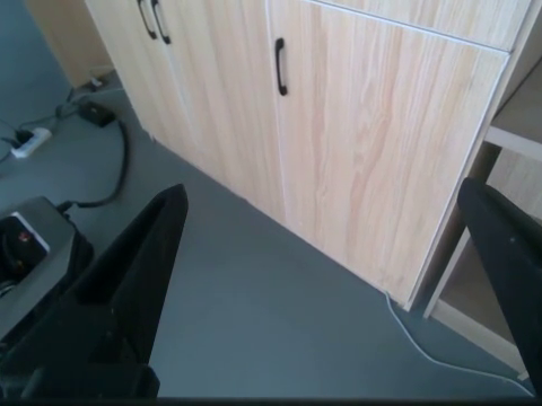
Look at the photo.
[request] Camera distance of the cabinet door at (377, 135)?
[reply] 682 millimetres
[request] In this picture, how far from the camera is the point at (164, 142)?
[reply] 1333 millimetres
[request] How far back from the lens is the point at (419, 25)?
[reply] 516 millimetres
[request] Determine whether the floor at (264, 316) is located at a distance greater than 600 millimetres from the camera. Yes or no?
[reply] Yes
